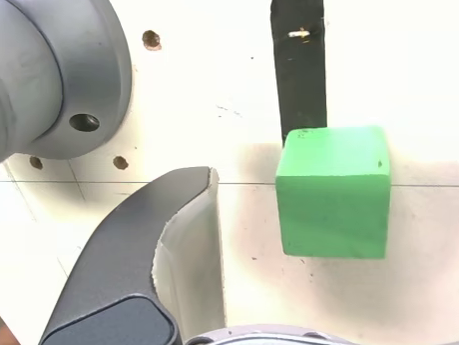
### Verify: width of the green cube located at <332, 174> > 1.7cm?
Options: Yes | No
Yes

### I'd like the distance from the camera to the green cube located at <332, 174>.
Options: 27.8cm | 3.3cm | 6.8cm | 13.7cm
13.7cm

